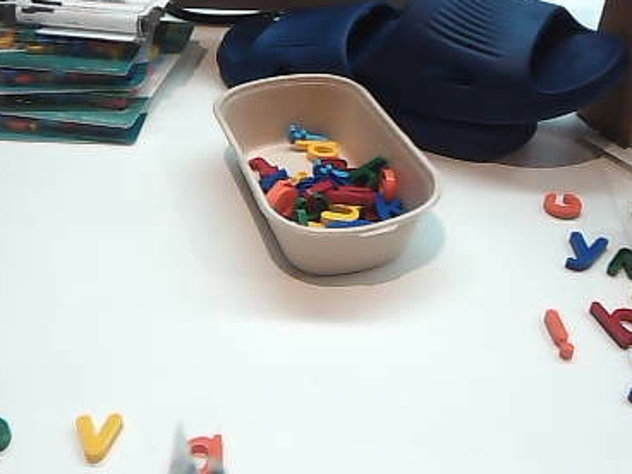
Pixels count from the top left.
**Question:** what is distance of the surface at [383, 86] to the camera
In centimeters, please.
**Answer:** About 58.1 centimeters from the camera.

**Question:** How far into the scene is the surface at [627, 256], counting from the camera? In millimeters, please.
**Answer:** Roughly 499 millimeters.

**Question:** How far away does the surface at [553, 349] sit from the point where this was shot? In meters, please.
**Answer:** 0.443 meters or so.

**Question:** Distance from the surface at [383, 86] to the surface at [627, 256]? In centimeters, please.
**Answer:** roughly 20.5 centimeters

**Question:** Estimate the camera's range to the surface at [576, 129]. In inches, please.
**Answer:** I'd say 24.7 inches.

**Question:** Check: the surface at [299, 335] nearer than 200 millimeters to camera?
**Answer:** no

